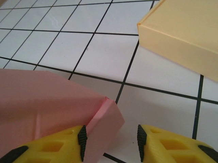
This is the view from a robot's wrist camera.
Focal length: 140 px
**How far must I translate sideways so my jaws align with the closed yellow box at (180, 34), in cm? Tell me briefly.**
About 8.6 cm right, I think.

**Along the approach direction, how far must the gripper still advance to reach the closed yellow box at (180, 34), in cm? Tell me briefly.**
Around 10.7 cm to go.

